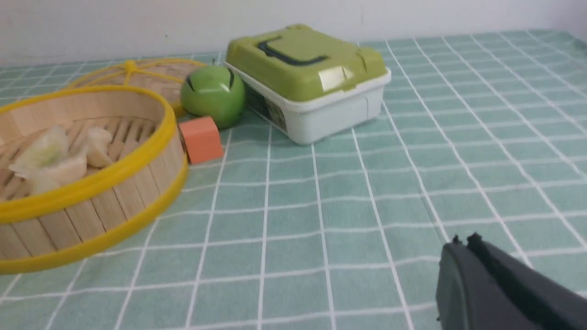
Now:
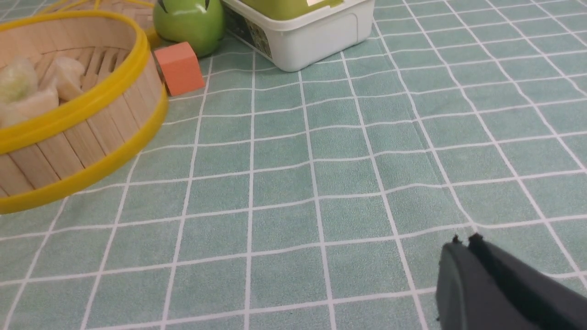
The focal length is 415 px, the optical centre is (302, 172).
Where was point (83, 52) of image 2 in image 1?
[111, 121]
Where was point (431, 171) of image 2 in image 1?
[438, 244]
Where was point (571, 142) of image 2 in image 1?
[573, 221]
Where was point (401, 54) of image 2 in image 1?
[409, 132]
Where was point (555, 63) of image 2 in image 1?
[555, 146]
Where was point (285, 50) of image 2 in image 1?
[300, 127]
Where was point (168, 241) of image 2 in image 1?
[181, 306]
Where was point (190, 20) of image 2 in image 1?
[214, 97]
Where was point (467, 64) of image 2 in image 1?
[470, 144]
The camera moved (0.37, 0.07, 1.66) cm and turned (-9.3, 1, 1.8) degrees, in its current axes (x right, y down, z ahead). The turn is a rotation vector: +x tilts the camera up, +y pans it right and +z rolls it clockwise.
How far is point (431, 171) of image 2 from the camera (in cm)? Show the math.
In image 1: (438, 244)
Lens distortion: small
Corrected for the turn = (438, 244) rotated by (9.3, -1, -1.8) degrees = (429, 172)
Disparity in x = 429 − 431 = -2 px, too small to triangulate
Depth by eye ≈ 30.3 cm
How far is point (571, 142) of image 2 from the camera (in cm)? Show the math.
In image 1: (573, 221)
Lens distortion: small
Corrected for the turn = (573, 221) rotated by (9.3, -1, -1.8) degrees = (562, 145)
Disparity in x = 562 − 571 = -9 px, too small to triangulate
Depth by eye ≈ 31.0 cm
